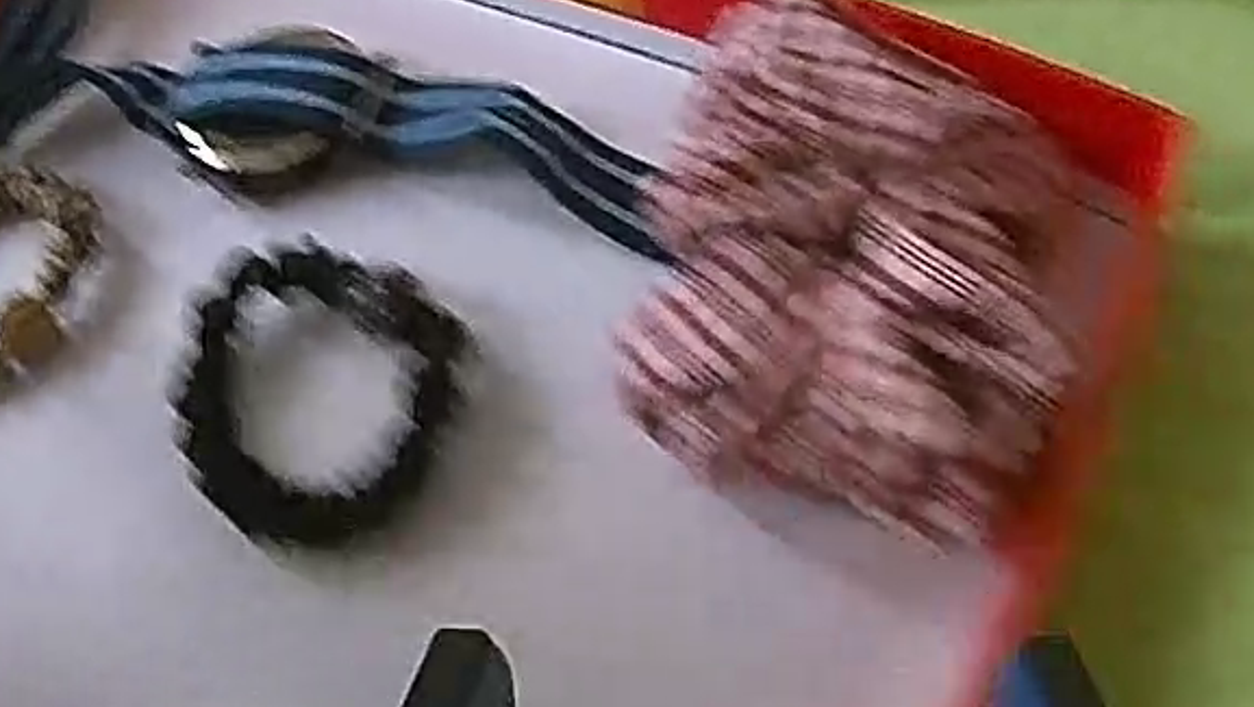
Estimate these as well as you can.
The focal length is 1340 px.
Query: What does the red-and-white gingham fabric scrunchie at (850, 336) measure across in cm? No need to be exact.
Result: 7 cm
Query: Could you estimate how far the red-rimmed white cardboard tray at (753, 688) is from the camera in cm? No need to be exact.
Result: 20 cm
